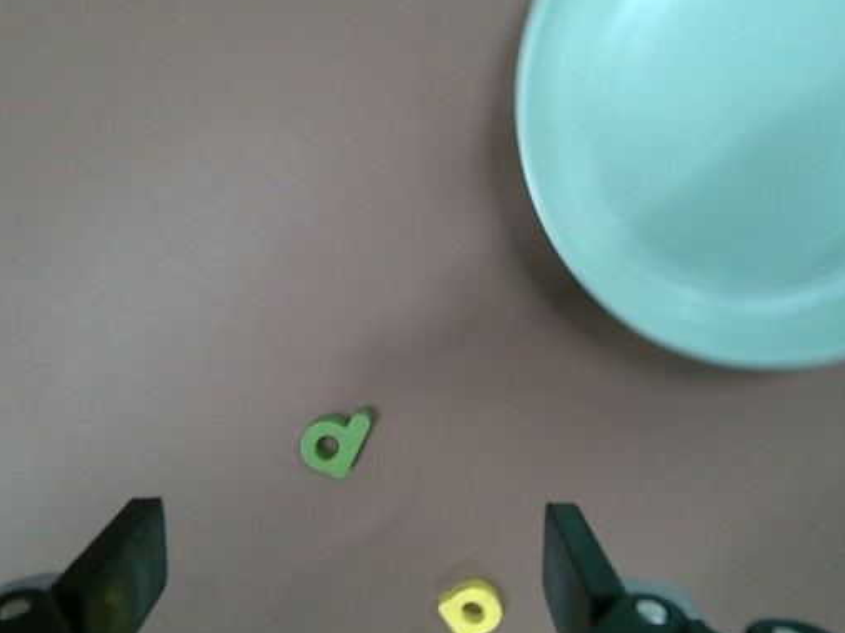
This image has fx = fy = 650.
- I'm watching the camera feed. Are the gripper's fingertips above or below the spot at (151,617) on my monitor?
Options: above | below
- above
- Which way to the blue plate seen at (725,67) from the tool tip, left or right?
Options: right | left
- right
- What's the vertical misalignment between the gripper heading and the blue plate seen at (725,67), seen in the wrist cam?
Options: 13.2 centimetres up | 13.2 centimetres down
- 13.2 centimetres up
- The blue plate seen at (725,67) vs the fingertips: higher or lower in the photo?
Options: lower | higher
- higher
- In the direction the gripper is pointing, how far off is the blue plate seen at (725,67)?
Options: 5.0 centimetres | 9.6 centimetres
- 9.6 centimetres
